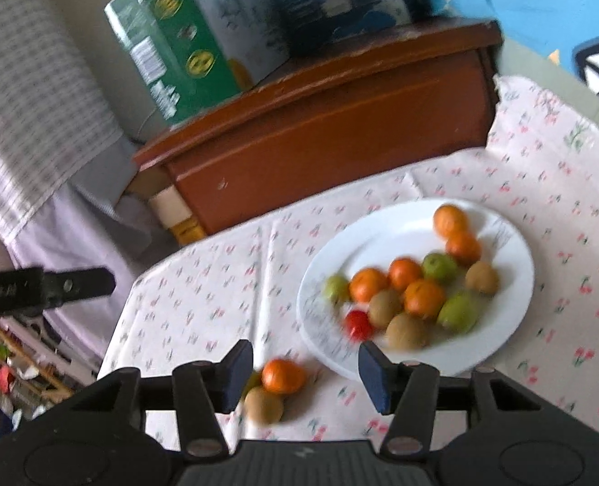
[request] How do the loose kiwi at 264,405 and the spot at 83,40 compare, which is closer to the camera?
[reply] loose kiwi at 264,405
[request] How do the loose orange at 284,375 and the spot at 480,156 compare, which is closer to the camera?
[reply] loose orange at 284,375
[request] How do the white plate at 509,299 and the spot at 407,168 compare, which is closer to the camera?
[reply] white plate at 509,299
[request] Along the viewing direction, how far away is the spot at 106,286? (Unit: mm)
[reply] 184
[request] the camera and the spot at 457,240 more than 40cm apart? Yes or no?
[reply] no
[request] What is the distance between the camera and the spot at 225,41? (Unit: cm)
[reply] 34.2
